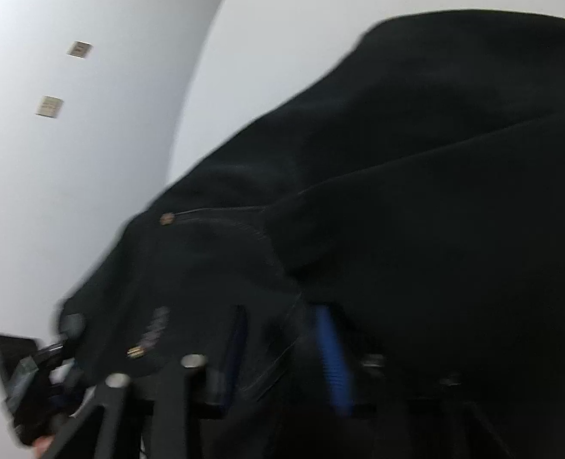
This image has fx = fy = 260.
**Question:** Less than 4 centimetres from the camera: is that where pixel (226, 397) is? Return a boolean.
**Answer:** false

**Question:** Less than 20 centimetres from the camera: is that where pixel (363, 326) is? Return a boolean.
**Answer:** true

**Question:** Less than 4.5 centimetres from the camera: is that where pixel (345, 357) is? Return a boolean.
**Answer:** false

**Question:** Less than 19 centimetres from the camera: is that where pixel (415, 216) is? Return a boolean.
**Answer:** true

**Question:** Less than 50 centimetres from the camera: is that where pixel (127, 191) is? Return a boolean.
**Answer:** false

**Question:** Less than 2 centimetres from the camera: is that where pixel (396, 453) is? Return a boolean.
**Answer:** false

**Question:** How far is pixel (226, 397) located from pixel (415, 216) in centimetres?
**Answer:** Around 9.1 centimetres, point to point.

